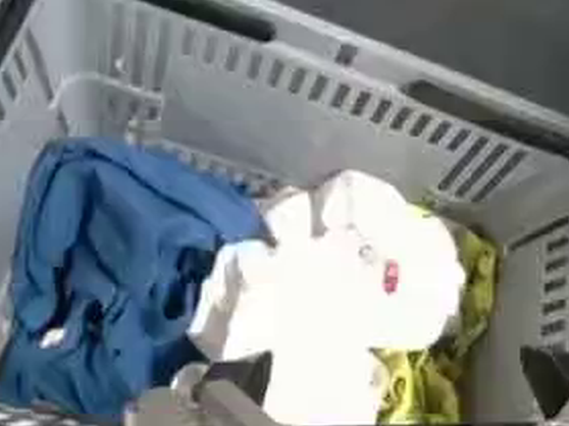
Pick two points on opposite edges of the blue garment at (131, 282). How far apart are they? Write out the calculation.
Real size ≈ 19.9 cm
Endpoints: (109, 416), (154, 151)
Apparent size = √((154 − 109)² + (416 − 151)²) = 269 px
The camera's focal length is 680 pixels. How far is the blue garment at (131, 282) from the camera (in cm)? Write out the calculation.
Distance = focal length × real size / apparent size = 680 × 19.9 / 269 = 50.3 cm
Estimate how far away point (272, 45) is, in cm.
46.9
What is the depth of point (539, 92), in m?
0.849
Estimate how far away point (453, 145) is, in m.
0.522
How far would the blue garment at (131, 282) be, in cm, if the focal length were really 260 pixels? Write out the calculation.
Distance = focal length × real size / apparent size = 260 × 19.9 / 269 = 19.2 cm
